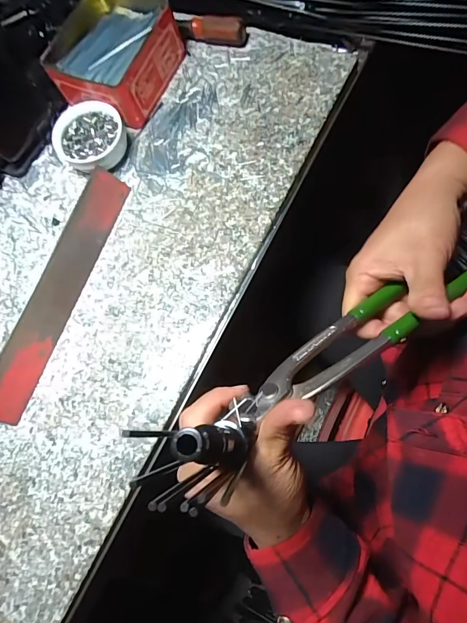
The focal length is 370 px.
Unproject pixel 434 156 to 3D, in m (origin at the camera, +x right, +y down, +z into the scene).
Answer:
(0.143, -0.105, 0.267)

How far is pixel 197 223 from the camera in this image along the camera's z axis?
0.400 meters

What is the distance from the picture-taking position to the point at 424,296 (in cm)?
20.6

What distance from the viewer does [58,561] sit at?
0.302 m

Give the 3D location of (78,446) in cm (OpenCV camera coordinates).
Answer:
(-13.7, 12.5, 33.8)

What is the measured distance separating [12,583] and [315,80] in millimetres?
561

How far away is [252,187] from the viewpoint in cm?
40.2

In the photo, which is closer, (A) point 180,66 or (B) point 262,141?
(B) point 262,141

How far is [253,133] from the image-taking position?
1.409 feet

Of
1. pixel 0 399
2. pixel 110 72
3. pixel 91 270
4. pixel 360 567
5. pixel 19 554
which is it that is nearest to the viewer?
pixel 360 567

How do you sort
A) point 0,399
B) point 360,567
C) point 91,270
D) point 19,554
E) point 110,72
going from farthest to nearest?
point 110,72
point 91,270
point 0,399
point 19,554
point 360,567

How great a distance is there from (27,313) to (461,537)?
0.390 metres

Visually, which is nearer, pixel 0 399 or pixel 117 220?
pixel 0 399

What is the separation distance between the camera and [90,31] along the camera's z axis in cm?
49.3

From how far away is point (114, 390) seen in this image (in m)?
0.350

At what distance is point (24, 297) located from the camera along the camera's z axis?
41.2 centimetres

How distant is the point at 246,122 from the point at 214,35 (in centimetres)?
11.5

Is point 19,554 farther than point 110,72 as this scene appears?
No

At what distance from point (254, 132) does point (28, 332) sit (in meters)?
0.302

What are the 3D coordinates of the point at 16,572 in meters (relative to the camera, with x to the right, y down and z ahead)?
(-0.182, 0.224, 0.307)

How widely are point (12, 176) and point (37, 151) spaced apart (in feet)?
0.127

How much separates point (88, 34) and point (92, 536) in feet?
1.701

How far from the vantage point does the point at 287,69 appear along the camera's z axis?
45.2 centimetres
